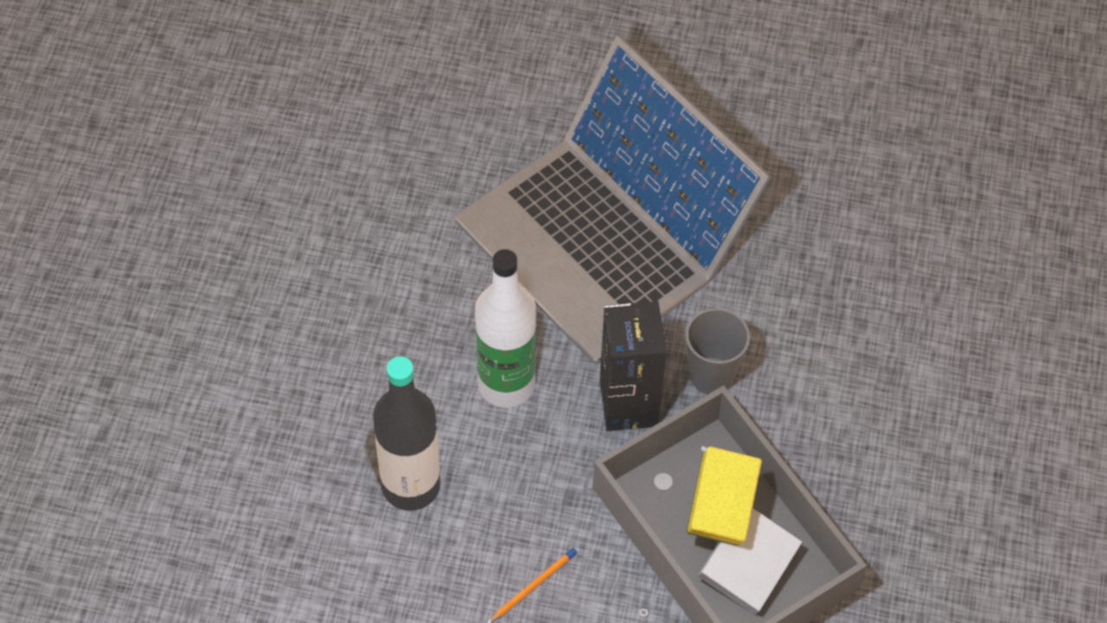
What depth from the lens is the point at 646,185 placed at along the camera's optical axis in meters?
3.013

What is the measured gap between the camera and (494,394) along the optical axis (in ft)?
9.402

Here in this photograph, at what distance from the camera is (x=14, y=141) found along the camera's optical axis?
121.97 inches

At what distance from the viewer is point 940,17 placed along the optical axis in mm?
3232

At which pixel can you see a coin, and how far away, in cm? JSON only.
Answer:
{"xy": [662, 481], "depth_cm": 282.9}

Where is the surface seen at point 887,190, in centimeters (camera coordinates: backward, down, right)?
(-307.3, -16.8, 46.6)

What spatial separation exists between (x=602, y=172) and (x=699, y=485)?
0.544 meters

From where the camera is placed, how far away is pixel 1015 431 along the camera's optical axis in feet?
9.445

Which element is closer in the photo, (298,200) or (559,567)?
(559,567)

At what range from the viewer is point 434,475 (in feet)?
9.073

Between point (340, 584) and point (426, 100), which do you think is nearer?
point (340, 584)

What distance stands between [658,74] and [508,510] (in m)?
0.621

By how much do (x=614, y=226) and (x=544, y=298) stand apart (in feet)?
0.492

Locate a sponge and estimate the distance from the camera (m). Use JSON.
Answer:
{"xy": [724, 496], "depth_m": 2.709}

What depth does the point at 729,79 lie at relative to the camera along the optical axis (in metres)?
3.170

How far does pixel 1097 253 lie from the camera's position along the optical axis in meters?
3.023

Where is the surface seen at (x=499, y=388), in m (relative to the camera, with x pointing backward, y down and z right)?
(-2.845, 0.099, -0.070)

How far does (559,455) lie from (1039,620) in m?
0.638

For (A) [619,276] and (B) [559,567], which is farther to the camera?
(A) [619,276]
